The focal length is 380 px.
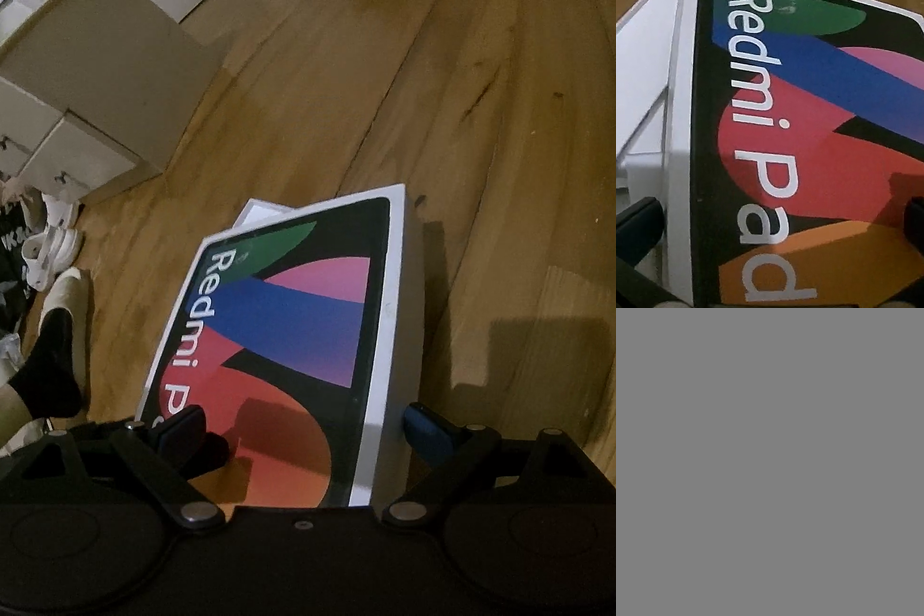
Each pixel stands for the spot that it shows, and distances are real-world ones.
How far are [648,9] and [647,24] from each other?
12 millimetres

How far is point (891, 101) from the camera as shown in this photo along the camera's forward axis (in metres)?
0.208

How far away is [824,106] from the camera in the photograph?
7.55 inches

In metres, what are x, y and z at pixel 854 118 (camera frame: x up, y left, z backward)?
(0.018, -0.043, -0.194)

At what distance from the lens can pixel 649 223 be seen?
0.444 feet

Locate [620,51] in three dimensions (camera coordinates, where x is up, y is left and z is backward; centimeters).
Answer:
(6.1, 9.2, -21.5)

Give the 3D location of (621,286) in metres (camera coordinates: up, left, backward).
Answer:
(-0.029, 0.033, -0.076)

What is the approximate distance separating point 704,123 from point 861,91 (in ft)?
0.296

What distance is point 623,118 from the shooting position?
0.677 feet

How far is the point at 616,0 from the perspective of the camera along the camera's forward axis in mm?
252

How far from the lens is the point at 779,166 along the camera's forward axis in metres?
0.169

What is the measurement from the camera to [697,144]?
0.161 m

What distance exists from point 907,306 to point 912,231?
0.076 m

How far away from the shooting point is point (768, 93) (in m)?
0.185

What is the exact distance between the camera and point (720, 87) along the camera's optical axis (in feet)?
0.581
